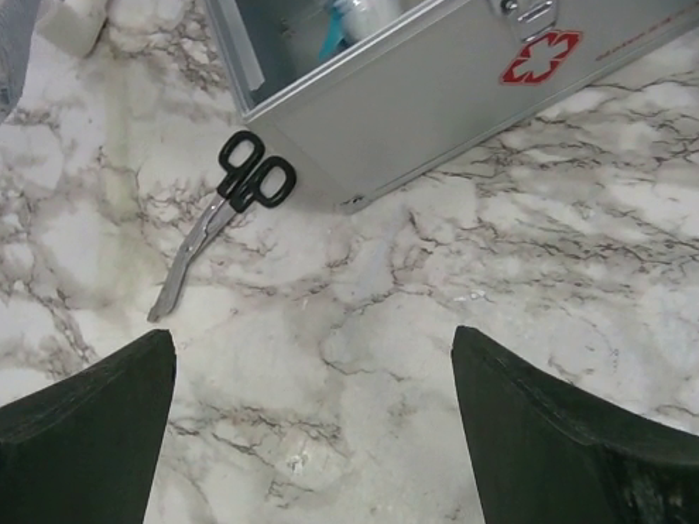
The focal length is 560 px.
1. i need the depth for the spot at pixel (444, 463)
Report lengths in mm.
It's 282 mm away.
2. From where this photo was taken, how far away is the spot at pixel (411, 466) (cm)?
Its depth is about 28.8 cm.
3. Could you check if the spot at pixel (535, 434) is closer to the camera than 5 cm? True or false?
false
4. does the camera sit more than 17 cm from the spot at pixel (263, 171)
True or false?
true
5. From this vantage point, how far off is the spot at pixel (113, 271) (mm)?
About 406 mm.
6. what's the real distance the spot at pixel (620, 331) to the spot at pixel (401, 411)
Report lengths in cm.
Roughly 11.6 cm.
